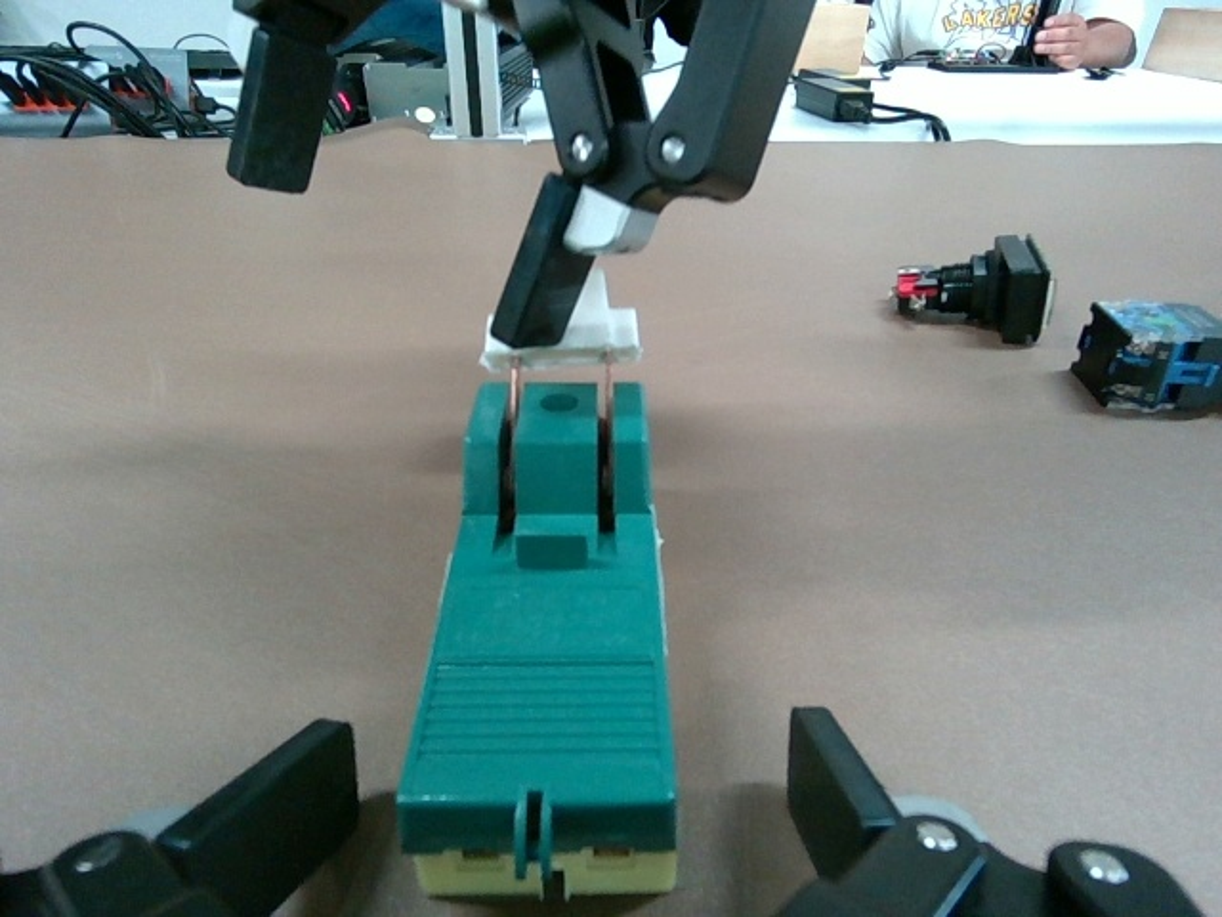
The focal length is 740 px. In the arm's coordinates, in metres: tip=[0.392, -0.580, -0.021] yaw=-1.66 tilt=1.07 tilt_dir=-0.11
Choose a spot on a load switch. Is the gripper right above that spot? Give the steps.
Load switch: pixel (545, 669)
Going straight down, the gripper lands at: (570, 746)
Gap right in the picture ≈ -0.004 m
Gap up in the picture ≈ -0.012 m, after correcting for the viewing angle (in raw pixels, the point is above the landing spot)
Picture right, in the arm's axes = (cos(yaw), sin(yaw)) = (cos(-1.66), sin(-1.66)) = (-0.089, -0.996)
Picture up, in the arm's axes = (-sin(yaw), cos(yaw)) = (0.996, -0.089)
Move = gap right × picture right + gap up × picture up = -0.004 × (-0.089, -0.996) + (-0.012) × (0.996, -0.089) = (-0.012, 0.005) m
Goal = tip + move = (0.392, -0.580) + (-0.012, 0.005) = (0.380, -0.575) m
Distance to move = √((-0.012)² + 0.005²) = 0.013 m
Lined up (within 0.02 m)? 0.013 < 0.02, so yes
